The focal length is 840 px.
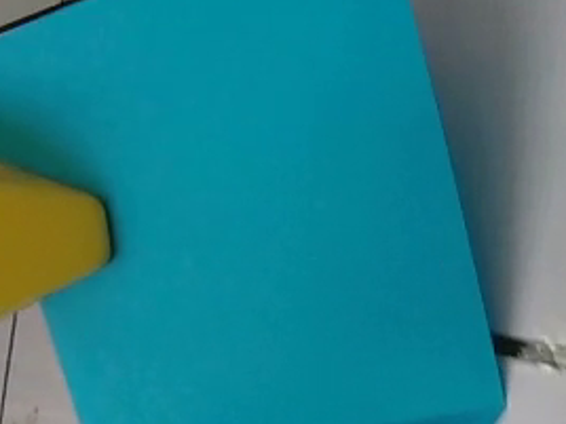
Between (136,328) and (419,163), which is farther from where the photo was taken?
(136,328)

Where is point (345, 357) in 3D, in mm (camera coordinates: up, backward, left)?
(-29, -161, -12)

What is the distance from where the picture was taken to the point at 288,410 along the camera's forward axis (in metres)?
0.166

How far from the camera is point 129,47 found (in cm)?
16.6

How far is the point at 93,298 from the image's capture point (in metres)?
0.177

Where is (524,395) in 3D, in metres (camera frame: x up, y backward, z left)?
(-0.033, -0.149, -0.044)

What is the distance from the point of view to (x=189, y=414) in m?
0.173

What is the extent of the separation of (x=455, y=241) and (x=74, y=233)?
2.97 inches

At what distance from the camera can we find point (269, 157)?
16.1cm

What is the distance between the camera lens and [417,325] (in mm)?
156

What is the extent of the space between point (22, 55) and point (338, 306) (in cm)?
8.1

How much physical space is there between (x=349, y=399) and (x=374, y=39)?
0.068m

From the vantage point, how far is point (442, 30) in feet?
0.604

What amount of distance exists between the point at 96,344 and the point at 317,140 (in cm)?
6.6

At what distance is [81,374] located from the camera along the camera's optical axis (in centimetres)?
18.0

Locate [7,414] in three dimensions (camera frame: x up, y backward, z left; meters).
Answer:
(-0.087, -0.350, 0.119)

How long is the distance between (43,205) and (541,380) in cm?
10.1

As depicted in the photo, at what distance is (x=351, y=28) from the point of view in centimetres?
15.3

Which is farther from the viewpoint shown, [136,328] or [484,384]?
[136,328]
